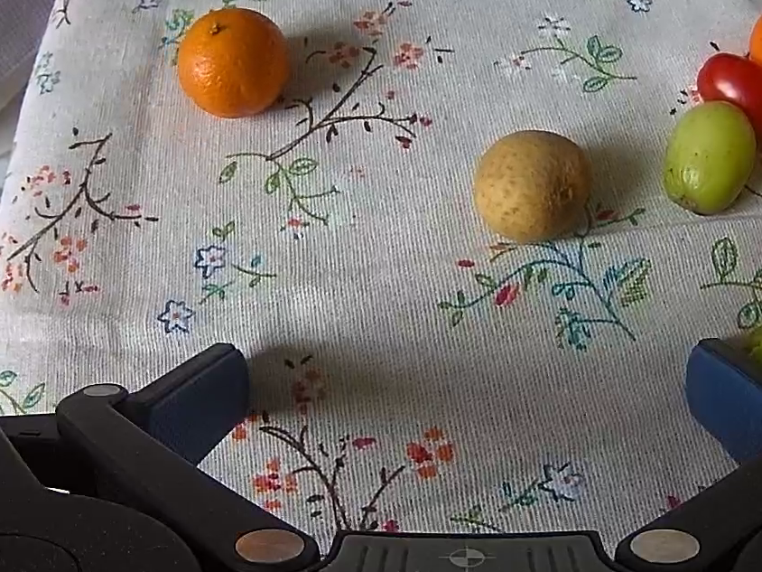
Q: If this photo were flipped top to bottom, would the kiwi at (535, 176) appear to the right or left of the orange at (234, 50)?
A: Right.
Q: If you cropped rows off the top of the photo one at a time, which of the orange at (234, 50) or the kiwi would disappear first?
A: The orange.
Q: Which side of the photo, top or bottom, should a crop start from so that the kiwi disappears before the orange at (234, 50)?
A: Bottom.
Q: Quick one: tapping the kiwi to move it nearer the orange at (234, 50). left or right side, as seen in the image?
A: Right.
